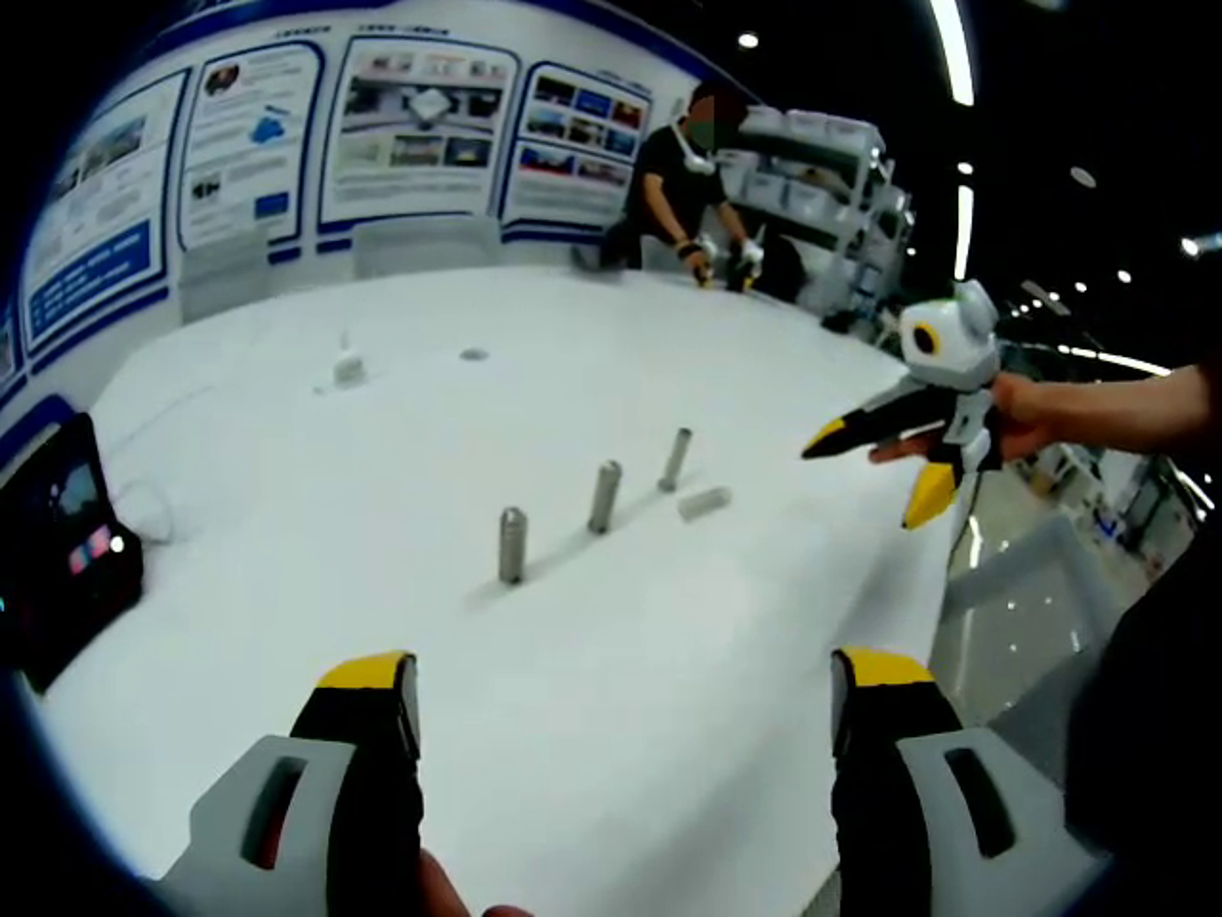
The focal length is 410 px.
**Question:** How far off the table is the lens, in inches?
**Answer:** 8.2 inches

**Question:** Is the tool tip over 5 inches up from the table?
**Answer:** No

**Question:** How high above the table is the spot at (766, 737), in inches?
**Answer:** 0.0 inches

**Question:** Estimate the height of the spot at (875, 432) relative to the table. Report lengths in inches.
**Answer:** 4.2 inches

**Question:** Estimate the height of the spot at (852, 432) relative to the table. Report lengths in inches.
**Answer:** 3.8 inches

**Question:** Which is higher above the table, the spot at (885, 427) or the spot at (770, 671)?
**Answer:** The spot at (885, 427)

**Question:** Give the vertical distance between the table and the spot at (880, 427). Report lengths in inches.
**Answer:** 4.4 inches

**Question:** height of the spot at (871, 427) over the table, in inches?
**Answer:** 4.3 inches

